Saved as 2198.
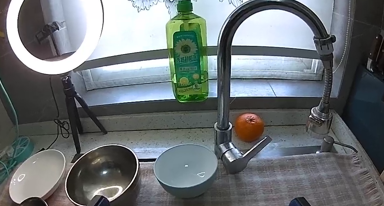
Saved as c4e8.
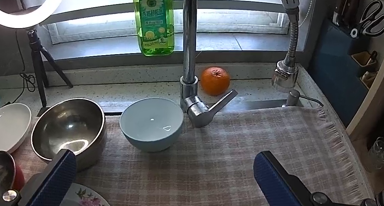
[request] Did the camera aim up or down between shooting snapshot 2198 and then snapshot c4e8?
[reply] down
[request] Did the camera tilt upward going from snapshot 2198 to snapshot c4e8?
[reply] no
